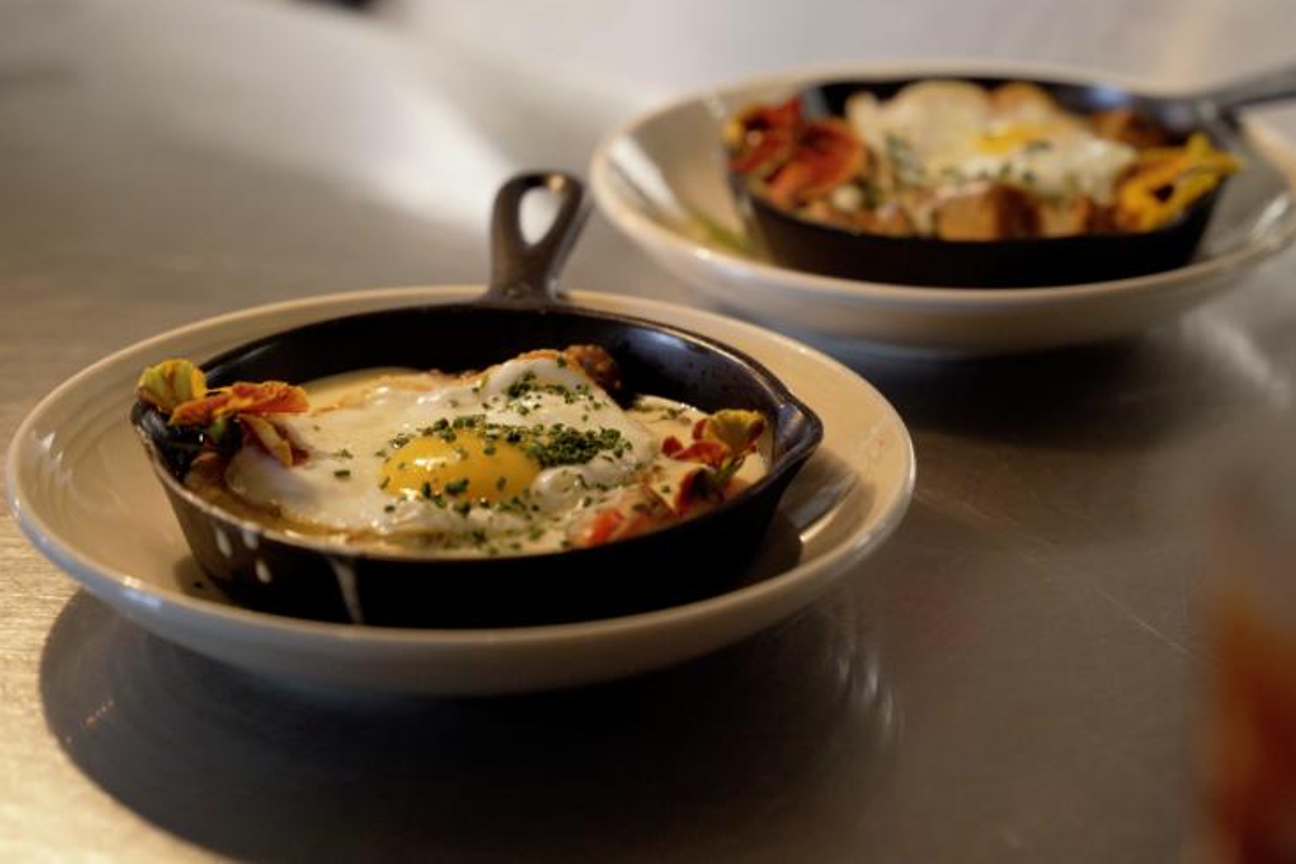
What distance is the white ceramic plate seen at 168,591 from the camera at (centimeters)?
64.0 cm or so.
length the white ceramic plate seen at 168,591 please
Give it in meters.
Approximately 0.212 m.
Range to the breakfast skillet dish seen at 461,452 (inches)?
It's about 27.4 in away.
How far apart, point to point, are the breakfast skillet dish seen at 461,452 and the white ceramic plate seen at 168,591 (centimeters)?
I get 8.8 cm.
